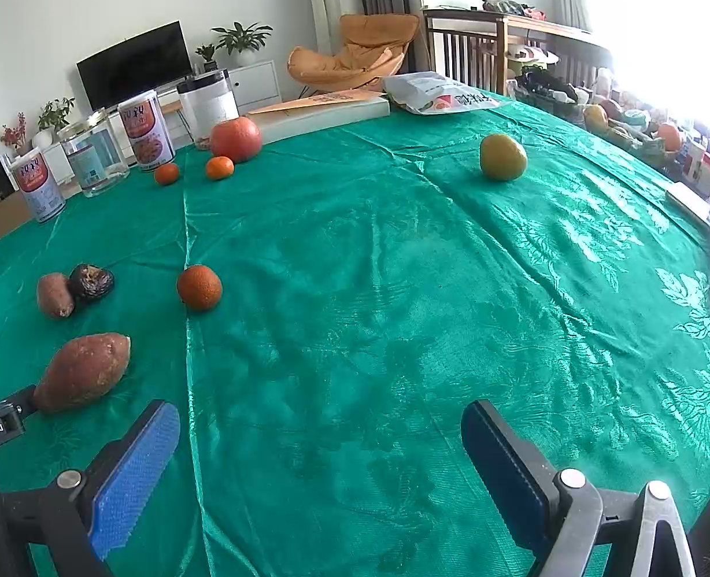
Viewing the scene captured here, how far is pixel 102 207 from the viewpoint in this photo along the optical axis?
0.397m

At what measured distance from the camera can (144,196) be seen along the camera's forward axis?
0.394 m

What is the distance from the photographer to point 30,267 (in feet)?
1.024

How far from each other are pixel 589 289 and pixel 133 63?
9.956 feet

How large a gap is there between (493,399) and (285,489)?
111 mm

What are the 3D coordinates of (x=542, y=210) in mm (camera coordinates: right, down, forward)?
(171, -71, 287)

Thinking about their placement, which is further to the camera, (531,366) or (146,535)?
(531,366)

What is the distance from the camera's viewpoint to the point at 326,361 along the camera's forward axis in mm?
193

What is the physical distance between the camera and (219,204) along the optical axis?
1.113 ft

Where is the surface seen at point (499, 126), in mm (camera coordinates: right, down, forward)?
(216, -236, 453)

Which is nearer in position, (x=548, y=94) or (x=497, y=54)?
(x=548, y=94)

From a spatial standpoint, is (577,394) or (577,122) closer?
(577,394)

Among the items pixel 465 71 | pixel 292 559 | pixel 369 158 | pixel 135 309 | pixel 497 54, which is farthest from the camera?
pixel 465 71

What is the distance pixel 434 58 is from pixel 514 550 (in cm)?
257.9

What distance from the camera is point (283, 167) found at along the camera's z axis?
38.9 centimetres

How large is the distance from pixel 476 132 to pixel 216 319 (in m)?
0.410

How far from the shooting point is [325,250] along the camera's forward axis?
0.872 feet

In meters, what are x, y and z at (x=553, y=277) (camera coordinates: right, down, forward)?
(0.142, -0.009, 0.226)

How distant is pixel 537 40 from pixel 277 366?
10.568 feet

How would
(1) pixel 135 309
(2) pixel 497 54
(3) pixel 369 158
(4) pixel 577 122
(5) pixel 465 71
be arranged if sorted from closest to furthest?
(1) pixel 135 309
(3) pixel 369 158
(4) pixel 577 122
(2) pixel 497 54
(5) pixel 465 71

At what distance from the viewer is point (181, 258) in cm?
27.8

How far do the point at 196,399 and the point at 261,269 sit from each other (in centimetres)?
11.1

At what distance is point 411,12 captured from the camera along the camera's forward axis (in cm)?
188.8
